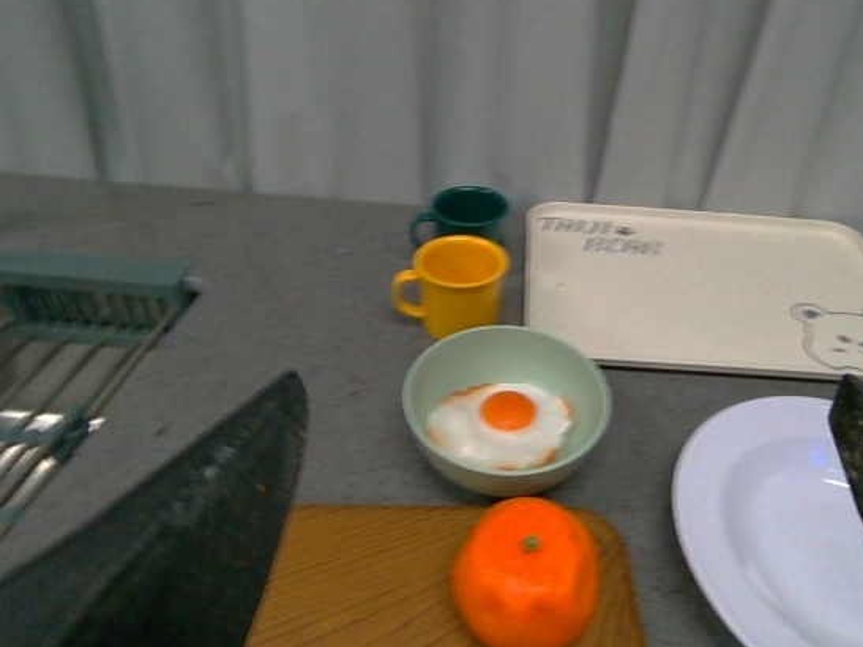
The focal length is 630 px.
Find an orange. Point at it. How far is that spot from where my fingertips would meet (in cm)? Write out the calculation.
Where the fingertips would meet: pixel (567, 393), depth ≈ 10.2 cm
Orange: pixel (527, 562), depth ≈ 29.7 cm
Forward = object depth - fingertip depth = 29.7 - 10.2 = 19.5 cm
Right of the fingertips ≈ 0.1 cm
Down from the fingertips ≈ 11.6 cm
Distance = √(forward² + right² + down²) = √(19.5² + 0.1² + 11.6²) = 22.7 cm
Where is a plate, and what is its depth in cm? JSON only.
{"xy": [777, 546], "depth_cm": 38.3}
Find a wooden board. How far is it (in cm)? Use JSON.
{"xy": [358, 578], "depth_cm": 34.4}
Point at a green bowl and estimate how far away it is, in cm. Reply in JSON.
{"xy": [499, 352], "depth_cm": 46.7}
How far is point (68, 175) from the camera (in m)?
0.767
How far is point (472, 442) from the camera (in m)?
0.412
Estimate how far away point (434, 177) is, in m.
0.741
